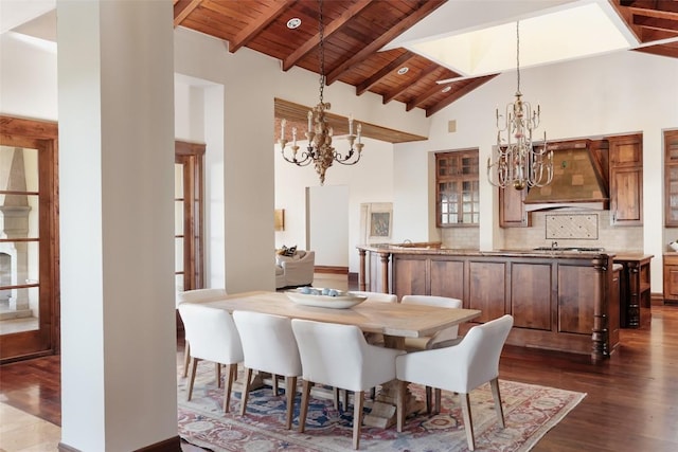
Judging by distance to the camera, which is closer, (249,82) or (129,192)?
(129,192)

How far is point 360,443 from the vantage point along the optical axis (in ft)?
10.6

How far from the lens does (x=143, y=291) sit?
9.53 ft

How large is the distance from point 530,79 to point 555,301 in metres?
5.03

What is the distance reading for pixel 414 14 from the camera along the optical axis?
21.3ft

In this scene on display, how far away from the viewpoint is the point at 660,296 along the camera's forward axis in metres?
8.21

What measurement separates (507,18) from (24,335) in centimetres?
595

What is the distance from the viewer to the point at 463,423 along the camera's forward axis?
352 centimetres

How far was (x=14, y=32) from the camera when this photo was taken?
16.5 feet

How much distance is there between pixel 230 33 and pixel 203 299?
2.99 m

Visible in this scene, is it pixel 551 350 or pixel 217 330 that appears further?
pixel 551 350

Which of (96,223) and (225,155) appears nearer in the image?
(96,223)

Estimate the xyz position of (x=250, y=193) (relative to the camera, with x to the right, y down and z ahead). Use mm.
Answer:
(-1023, -380, 6332)

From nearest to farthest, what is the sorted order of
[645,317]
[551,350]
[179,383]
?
[179,383] < [551,350] < [645,317]

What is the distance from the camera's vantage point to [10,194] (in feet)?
17.3

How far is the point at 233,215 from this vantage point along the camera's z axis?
6.12 meters

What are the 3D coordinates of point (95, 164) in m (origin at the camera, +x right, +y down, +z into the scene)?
(-1.23, -0.31, 2.76)

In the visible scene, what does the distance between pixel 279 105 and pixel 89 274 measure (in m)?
4.59

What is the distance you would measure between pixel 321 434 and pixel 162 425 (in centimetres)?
96

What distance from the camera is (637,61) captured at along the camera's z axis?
8305mm

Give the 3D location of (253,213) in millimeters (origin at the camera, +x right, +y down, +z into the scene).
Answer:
(-991, -148, 6367)

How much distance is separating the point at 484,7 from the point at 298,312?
427 cm

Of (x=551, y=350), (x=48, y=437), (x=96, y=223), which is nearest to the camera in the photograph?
(x=96, y=223)
